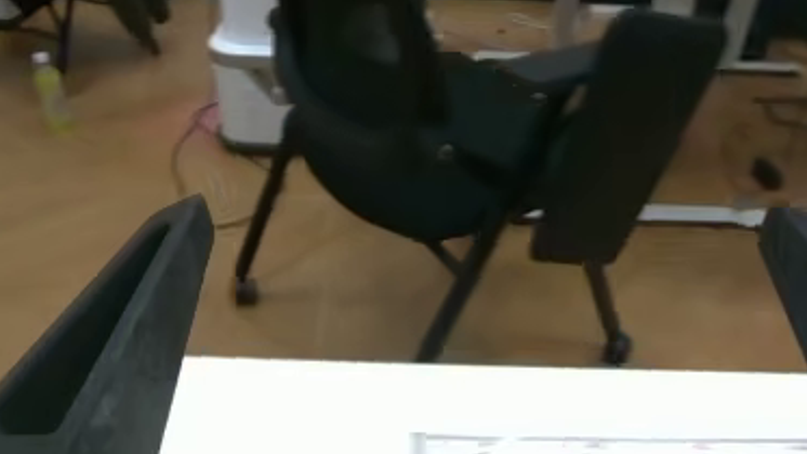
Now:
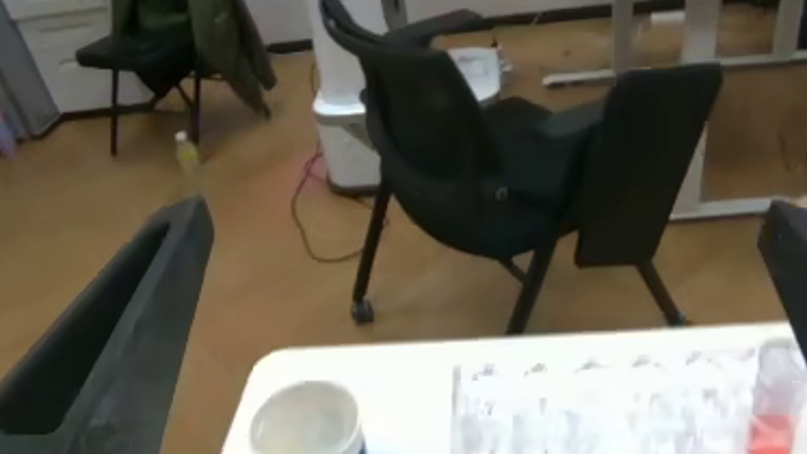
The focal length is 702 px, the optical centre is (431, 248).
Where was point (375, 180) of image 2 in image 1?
[276, 139]
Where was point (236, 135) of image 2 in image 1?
[114, 70]
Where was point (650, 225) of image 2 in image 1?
[620, 218]
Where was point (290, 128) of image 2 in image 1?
[181, 70]
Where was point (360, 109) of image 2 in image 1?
[268, 45]
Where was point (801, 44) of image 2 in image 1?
[744, 54]
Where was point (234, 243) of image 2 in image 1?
[94, 193]
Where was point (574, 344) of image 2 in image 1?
[608, 390]
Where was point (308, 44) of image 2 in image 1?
out of view
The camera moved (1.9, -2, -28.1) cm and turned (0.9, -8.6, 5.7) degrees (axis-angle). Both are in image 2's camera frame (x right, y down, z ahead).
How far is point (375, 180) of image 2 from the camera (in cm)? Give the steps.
Same point in image 1: (276, 139)
Lens distortion: small
With the camera's turn undone = (276, 139) rotated by (-0.9, 8.6, -5.7) degrees = (375, 163)
Parallax in y = 163 - 180 = -17 px
Pixels from centre = 163 - 248 = -85 px
Depth = (focal length * move down - pixels from centre * move ahead) / parallax = (702 * (-2) - (-85) * (-28.1)) / (-17) = (-1404 - 2388.5) / (-17) = -3792.5 / (-17) = 223.1 cm
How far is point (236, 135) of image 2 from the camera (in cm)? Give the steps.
Same point in image 1: (114, 70)
Lens distortion: small
With the camera's turn undone = (114, 70) rotated by (-0.9, 8.6, -5.7) degrees = (220, 116)
Parallax in y = 116 - 135 = -19 px
Pixels from centre = 116 - 248 = -132 px
Depth = (focal length * move down - pixels from centre * move ahead) / parallax = (702 * (-2) - (-132) * (-28.1)) / (-19) = (-1404 - 3709.2) / (-19) = -5113.2 / (-19) = 269.1 cm
